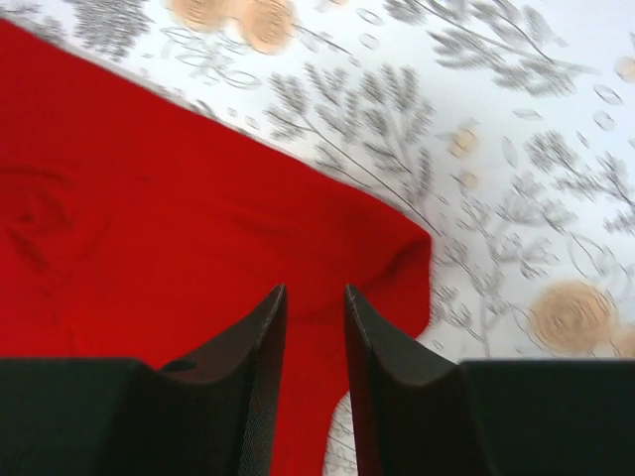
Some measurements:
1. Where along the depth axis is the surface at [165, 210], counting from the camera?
0.234m.
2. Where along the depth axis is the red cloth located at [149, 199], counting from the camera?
0.236m.
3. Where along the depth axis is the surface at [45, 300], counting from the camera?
0.264m.
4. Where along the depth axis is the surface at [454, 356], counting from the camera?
0.219m.
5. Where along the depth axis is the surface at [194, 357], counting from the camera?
0.080m.
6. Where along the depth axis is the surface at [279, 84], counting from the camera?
0.209m.
